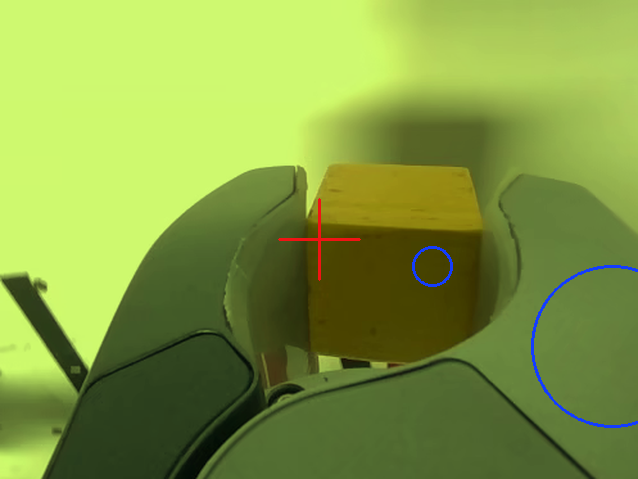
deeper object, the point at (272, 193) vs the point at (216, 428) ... point at (272, 193)
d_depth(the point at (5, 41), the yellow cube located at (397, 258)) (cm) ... 10.2
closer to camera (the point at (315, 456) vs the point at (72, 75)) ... point at (315, 456)
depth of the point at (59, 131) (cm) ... 23.5
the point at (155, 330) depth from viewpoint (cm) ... 7.6
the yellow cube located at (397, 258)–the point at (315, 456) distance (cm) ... 6.1
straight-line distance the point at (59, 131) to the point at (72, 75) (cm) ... 3.1
